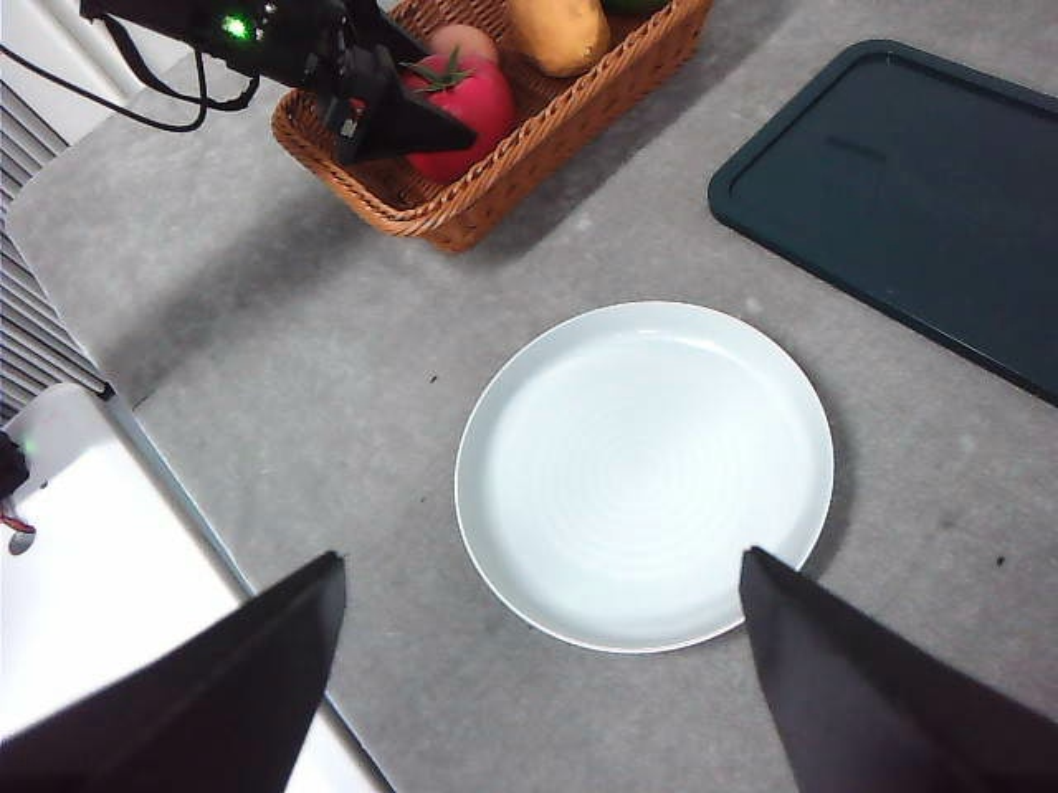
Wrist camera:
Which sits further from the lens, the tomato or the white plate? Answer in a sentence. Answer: The tomato is the more distant one.
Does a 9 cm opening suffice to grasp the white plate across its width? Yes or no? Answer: No.
